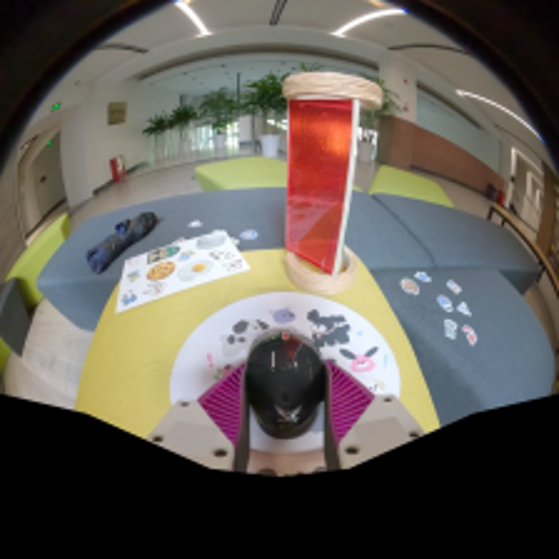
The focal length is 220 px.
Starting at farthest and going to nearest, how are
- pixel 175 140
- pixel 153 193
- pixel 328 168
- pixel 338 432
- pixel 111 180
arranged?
1. pixel 175 140
2. pixel 111 180
3. pixel 153 193
4. pixel 328 168
5. pixel 338 432

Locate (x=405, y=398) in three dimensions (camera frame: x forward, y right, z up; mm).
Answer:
(167, 126, -120)

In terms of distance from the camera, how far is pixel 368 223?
55.6 centimetres

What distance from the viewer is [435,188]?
1.05 meters

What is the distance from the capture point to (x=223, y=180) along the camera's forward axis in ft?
2.80

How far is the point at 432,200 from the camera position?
0.81m

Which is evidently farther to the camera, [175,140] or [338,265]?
[175,140]

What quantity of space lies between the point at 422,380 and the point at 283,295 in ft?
0.65

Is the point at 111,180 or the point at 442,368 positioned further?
the point at 111,180

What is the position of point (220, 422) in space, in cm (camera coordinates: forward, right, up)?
(7.9, -2.6, -6.4)

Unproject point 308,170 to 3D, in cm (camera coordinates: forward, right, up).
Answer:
(21.4, 3.0, 11.6)

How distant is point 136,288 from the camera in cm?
28.1

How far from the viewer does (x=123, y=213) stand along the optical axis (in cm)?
66.9

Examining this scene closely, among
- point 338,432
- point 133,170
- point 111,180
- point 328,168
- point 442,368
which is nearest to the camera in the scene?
point 338,432

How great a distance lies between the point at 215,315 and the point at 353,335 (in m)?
0.16

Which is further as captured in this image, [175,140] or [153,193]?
[175,140]

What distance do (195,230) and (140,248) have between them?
14.9 centimetres

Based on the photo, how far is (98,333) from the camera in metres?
0.22

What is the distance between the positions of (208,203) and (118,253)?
0.33 metres

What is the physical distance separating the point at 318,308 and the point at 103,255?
0.48m

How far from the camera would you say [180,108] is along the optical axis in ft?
12.97

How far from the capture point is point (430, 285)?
354mm

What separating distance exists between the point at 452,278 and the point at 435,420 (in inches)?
14.00
